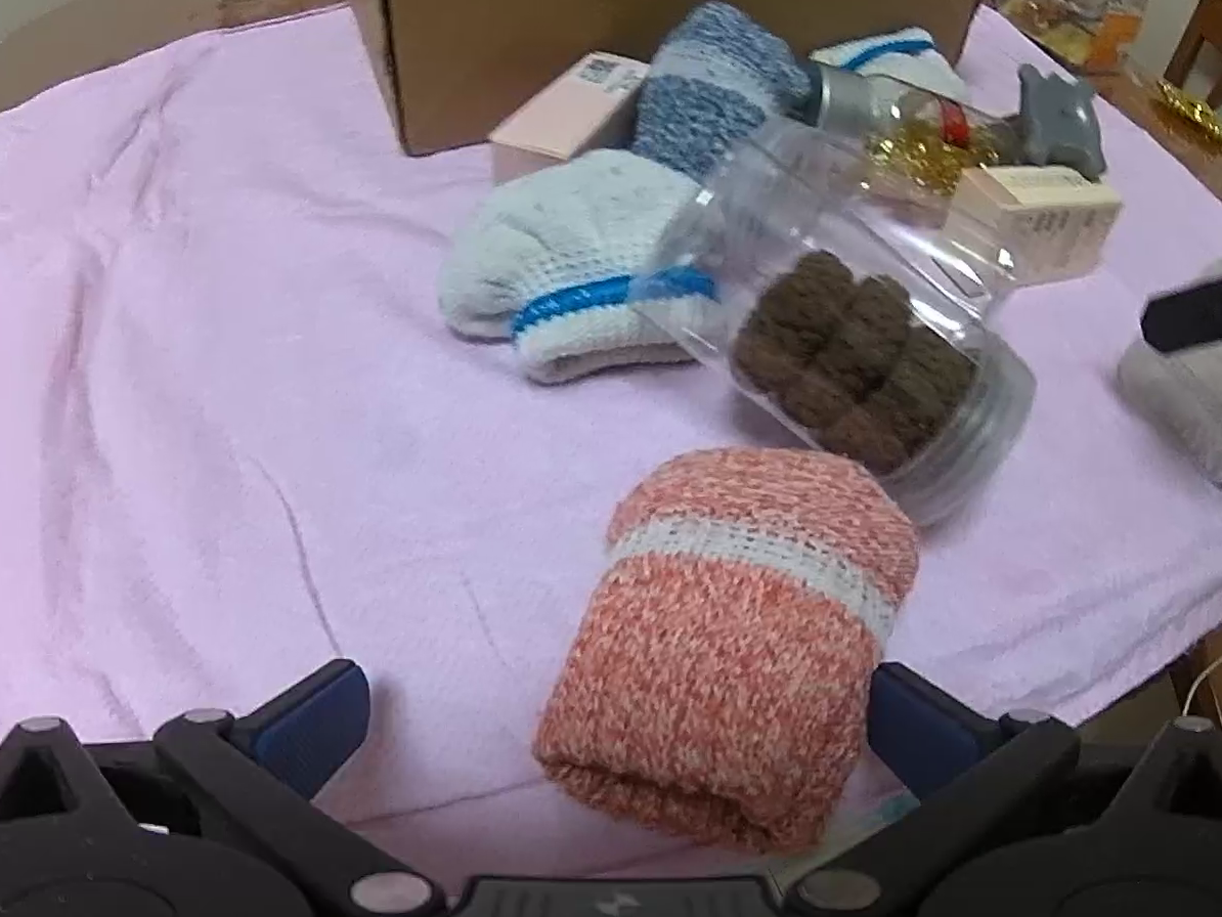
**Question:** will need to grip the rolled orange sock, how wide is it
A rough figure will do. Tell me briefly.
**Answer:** roughly 6 cm

